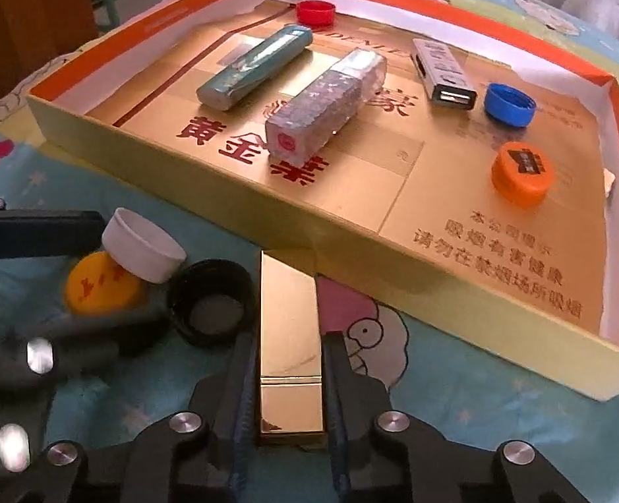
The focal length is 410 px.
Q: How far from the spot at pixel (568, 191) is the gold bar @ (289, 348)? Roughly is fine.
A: 16cm
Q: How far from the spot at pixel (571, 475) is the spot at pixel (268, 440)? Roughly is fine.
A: 10cm
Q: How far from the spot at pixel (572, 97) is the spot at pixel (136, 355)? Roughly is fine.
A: 30cm
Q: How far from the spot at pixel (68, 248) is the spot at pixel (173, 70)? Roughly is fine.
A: 14cm
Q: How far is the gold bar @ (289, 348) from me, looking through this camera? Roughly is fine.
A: 11cm
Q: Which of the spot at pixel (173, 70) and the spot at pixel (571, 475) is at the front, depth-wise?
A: the spot at pixel (571, 475)
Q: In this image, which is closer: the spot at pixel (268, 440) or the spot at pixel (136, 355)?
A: the spot at pixel (268, 440)
